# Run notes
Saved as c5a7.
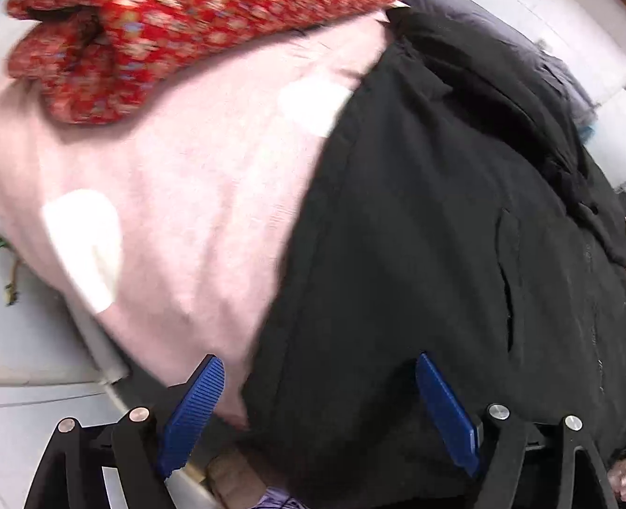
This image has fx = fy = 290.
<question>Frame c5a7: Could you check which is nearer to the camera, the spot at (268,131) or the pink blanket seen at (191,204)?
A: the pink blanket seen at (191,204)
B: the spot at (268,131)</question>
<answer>A</answer>
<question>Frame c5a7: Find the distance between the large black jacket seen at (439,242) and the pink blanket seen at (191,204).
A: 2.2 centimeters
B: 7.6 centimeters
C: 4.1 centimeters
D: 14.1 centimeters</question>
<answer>D</answer>
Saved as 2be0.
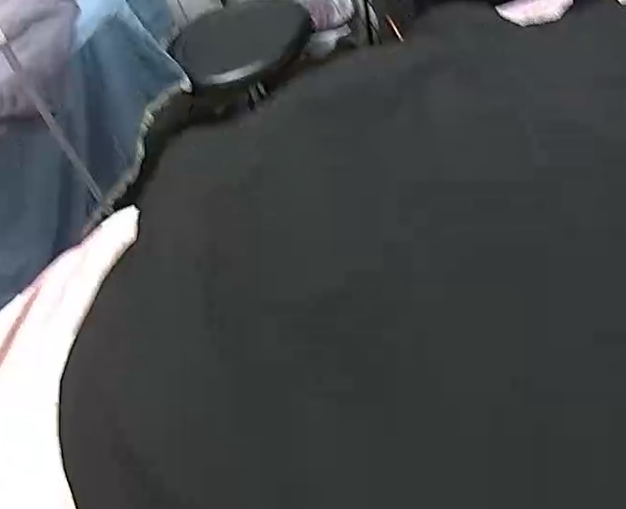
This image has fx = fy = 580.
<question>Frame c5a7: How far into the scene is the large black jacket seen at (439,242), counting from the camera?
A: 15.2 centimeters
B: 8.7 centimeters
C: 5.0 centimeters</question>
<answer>A</answer>
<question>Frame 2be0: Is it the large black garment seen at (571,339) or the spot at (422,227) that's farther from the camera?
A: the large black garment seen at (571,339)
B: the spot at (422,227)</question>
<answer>B</answer>
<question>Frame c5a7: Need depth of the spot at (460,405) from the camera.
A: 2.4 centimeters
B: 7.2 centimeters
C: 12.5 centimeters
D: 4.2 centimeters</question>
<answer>B</answer>
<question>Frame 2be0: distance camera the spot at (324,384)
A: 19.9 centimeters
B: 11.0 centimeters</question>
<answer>A</answer>
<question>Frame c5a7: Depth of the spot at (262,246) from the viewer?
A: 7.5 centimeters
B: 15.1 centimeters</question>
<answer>B</answer>
